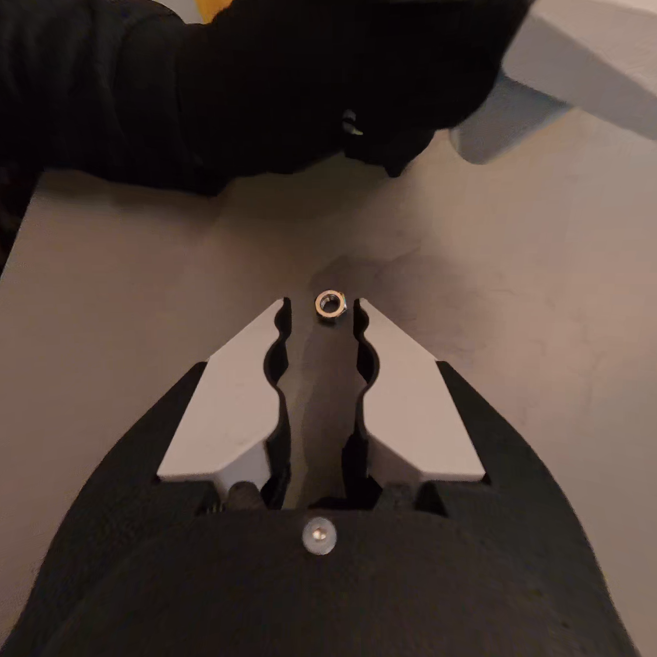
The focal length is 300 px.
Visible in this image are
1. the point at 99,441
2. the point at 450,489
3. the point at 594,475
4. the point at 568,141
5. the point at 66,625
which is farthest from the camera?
the point at 568,141

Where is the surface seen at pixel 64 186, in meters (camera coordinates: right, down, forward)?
(-0.201, -0.108, 0.223)

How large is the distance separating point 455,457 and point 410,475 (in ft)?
0.036

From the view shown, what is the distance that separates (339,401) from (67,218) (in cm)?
23.5

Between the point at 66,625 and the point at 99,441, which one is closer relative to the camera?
the point at 66,625

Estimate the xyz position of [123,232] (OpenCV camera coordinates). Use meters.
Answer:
(-0.141, -0.066, 0.202)

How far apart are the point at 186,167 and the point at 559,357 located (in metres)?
0.239

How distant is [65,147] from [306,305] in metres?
0.197

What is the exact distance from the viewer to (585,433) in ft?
0.444

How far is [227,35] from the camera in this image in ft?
0.424

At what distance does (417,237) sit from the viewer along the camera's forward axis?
0.176 metres

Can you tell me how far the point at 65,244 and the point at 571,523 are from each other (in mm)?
288

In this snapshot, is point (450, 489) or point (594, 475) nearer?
point (450, 489)

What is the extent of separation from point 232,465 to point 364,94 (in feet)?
0.390

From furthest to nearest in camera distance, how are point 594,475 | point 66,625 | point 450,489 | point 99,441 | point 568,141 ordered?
point 568,141 → point 99,441 → point 594,475 → point 450,489 → point 66,625

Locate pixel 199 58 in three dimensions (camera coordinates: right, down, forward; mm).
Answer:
(-64, -134, 147)

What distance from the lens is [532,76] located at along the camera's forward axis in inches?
2.87

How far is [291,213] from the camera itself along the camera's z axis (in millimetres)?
192

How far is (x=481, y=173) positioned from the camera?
0.185 metres

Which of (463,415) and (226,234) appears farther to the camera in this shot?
(226,234)

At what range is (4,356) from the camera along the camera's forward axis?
18.1 cm

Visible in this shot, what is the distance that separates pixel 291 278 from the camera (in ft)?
0.580

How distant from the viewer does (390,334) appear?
10.7 centimetres
